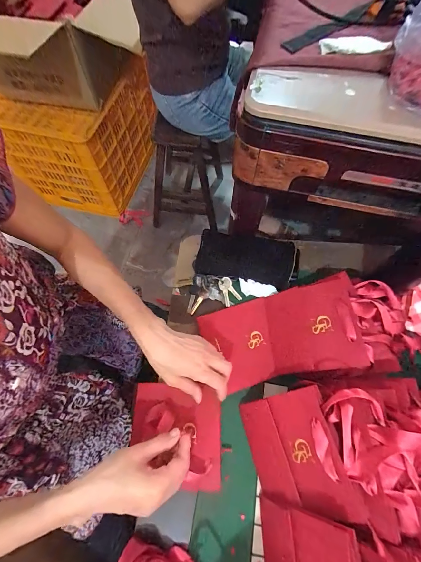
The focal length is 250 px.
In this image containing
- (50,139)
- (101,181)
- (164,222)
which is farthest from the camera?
(164,222)

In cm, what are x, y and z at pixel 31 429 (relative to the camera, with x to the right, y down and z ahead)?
(-27.2, 22.5, 37.7)

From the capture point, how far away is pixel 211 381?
34.6 cm

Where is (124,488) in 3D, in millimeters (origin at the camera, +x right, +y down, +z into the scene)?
(-97, 234, 280)

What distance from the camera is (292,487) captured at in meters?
0.323

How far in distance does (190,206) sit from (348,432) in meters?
0.929

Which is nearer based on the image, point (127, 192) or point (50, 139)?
point (50, 139)

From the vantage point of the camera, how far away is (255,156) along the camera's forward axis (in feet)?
1.211

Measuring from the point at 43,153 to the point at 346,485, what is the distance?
1235 mm

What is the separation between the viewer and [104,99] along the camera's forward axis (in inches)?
36.58

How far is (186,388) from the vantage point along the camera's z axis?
14.21 inches

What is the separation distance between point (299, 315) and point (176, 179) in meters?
1.076

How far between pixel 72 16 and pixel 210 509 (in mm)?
1294

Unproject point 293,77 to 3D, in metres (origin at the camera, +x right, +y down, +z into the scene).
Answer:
(0.110, -0.271, 0.331)

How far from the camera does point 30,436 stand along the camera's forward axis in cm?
37.7

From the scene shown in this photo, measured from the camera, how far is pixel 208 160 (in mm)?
1194

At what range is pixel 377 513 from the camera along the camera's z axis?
267 millimetres

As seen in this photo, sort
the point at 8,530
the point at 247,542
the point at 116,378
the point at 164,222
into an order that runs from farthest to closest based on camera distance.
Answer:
the point at 164,222 > the point at 116,378 > the point at 247,542 > the point at 8,530

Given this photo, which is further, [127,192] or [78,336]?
[127,192]

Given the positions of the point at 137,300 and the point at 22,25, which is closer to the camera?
the point at 137,300

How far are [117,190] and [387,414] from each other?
1.200 meters

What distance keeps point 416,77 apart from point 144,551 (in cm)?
67.5

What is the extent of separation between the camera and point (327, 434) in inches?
11.96
